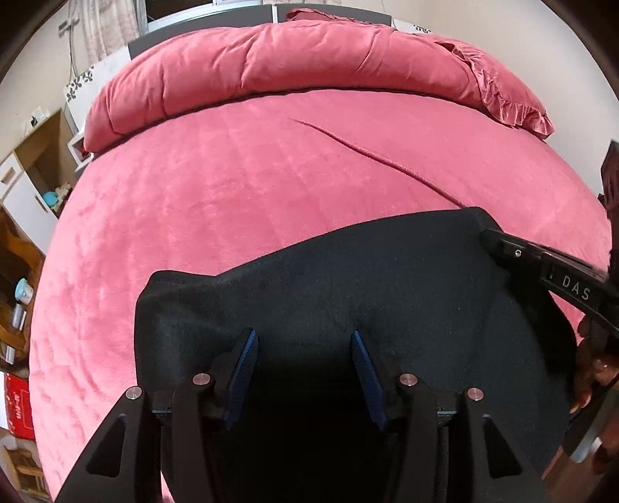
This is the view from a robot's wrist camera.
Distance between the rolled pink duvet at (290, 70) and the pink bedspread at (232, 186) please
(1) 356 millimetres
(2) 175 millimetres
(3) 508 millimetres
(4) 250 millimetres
(1)
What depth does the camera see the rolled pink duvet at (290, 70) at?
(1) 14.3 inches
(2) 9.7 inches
(1)
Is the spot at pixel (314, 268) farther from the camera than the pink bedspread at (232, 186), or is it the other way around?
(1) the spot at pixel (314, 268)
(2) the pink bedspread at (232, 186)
(2)
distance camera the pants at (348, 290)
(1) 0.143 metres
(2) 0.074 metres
(1)
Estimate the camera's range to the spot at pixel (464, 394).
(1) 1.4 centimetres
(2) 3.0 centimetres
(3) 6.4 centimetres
(3)
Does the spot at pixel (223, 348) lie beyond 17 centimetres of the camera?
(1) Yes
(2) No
(2)
